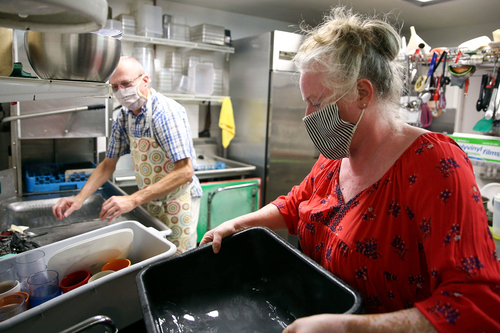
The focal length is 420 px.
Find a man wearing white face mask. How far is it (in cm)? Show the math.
Pixel: (149, 158)
Endpoints: (130, 57), (178, 253)
Size in the image = sqrt((178 - 130)^2 + (253 - 57)^2) = 202 px
Physical size ≈ 111.9 cm
Depth = focal length * physical size / size in the image = 420 * 111.9 / 202 = 232.7 cm
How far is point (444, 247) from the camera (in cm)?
107.9
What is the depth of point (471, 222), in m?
1.071
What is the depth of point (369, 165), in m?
1.367
